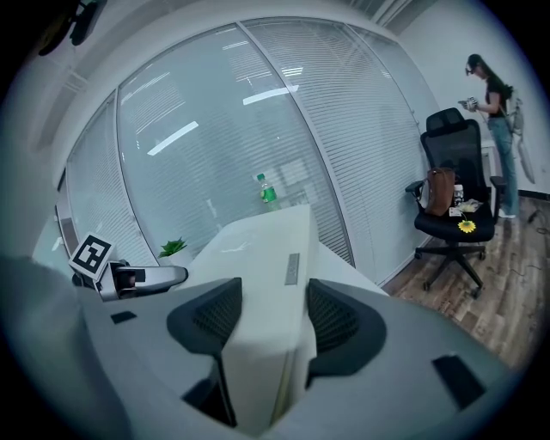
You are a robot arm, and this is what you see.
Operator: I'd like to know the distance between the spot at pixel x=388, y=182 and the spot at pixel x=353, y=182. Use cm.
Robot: approximately 29.0 cm
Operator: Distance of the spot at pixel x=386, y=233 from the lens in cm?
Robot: approximately 71.8 cm
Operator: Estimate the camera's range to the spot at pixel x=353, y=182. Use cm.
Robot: approximately 63.3 cm
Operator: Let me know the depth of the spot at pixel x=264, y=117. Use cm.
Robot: approximately 54.4 cm
